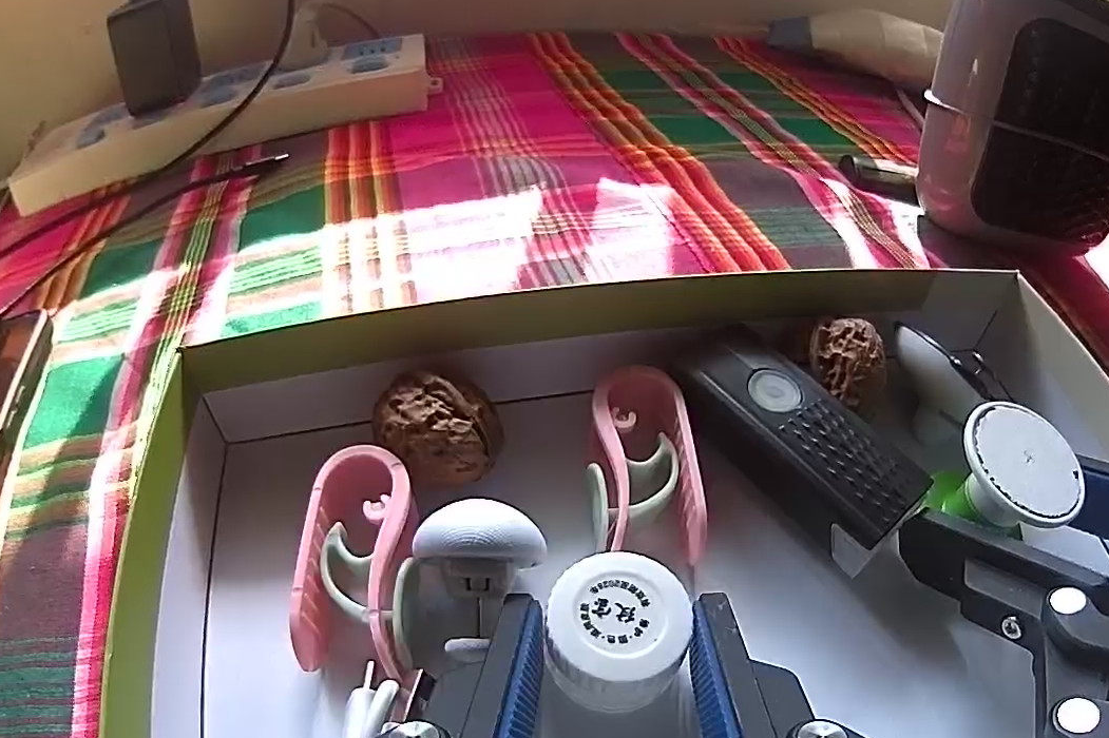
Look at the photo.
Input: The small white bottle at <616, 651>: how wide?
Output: Around 0.026 m.
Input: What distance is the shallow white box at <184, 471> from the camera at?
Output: Around 0.123 m.
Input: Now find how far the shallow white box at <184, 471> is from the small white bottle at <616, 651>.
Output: Around 0.102 m.
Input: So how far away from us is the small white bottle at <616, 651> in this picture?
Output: Around 0.108 m.
